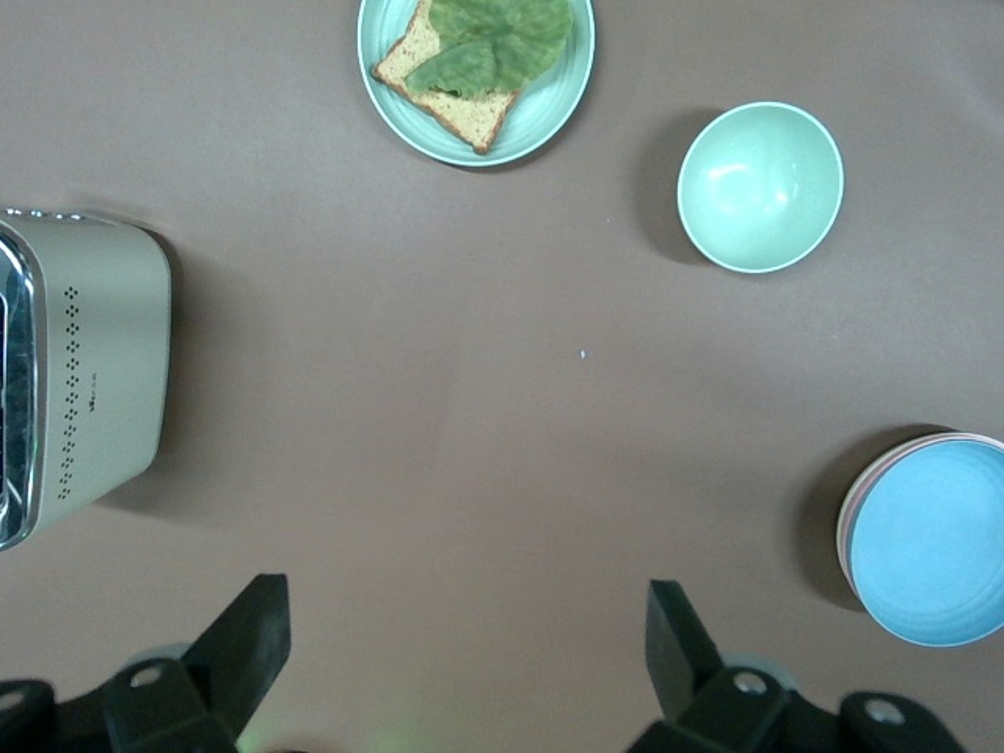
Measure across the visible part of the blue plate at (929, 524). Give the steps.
Actual span ≈ 19.4 cm
Opposite edges: (926, 447), (926, 643)
Span in the image = 643 - 447 = 196 px
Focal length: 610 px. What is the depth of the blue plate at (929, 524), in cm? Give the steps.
Depth = focal length * actual span / span in the image = 610 * 19.4 / 196 = 60.4 cm
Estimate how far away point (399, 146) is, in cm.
54.3
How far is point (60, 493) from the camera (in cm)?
46.4
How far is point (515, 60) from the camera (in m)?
0.497
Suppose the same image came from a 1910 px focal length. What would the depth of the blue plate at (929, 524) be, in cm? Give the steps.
Depth = focal length * actual span / span in the image = 1910 * 19.4 / 196 = 189.1 cm
